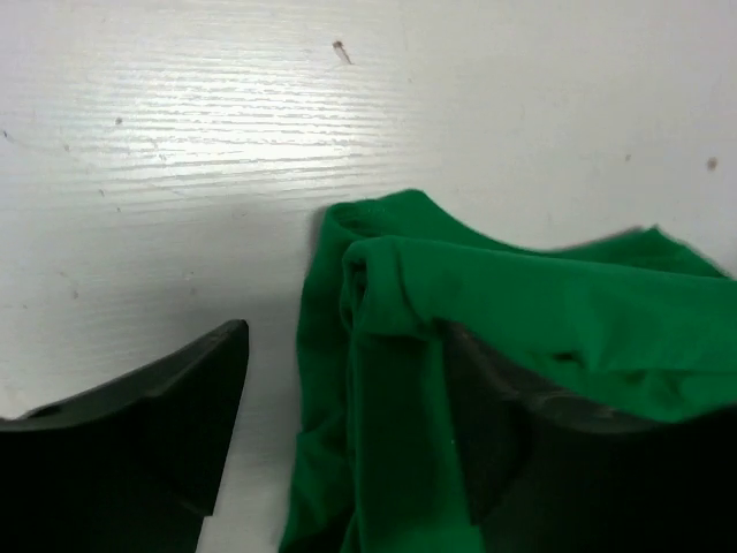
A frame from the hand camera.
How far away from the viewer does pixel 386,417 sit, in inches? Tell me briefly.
Estimated at 6.7 in.
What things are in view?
Green cloth, a pale surface and dark gripper fingers
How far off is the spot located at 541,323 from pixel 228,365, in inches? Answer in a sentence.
My estimate is 4.7 in.
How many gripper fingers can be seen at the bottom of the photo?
Two
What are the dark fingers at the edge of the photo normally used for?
Gripping and picking up objects
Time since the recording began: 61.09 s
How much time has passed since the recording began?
61.09 seconds have passed since the recording began.
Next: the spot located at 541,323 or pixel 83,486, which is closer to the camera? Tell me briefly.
Pixel 83,486, by the look of it.
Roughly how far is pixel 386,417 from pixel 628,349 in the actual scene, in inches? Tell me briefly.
Best guess: 4.2 in.
